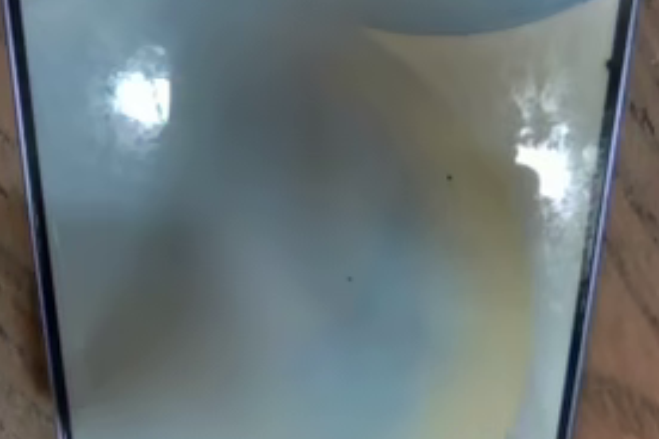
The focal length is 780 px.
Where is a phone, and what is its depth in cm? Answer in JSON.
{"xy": [321, 63], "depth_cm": 10.2}
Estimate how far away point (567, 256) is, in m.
0.11
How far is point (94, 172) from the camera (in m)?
0.11
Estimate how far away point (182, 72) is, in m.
0.10
